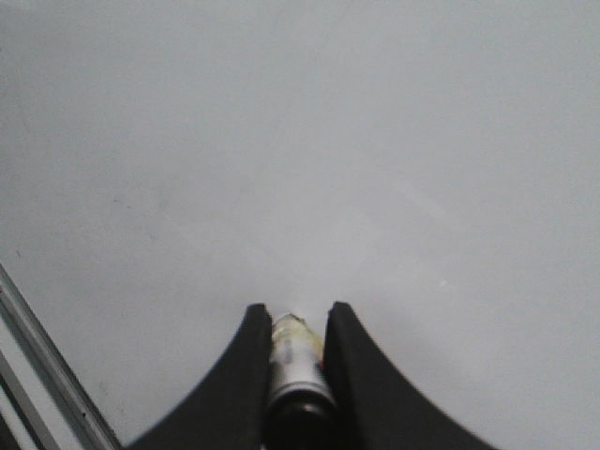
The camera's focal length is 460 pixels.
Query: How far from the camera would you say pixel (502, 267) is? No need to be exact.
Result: Approximately 16 cm.
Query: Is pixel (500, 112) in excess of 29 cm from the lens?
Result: No.
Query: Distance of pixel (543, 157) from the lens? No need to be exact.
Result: Pixel (543, 157) sits about 15 cm away.
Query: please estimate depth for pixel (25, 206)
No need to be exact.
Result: 32 cm, roughly.
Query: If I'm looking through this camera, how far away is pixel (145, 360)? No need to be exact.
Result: 26 cm.
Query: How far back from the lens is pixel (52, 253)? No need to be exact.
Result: That's 30 cm.
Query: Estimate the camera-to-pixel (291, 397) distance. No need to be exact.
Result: 8 cm.
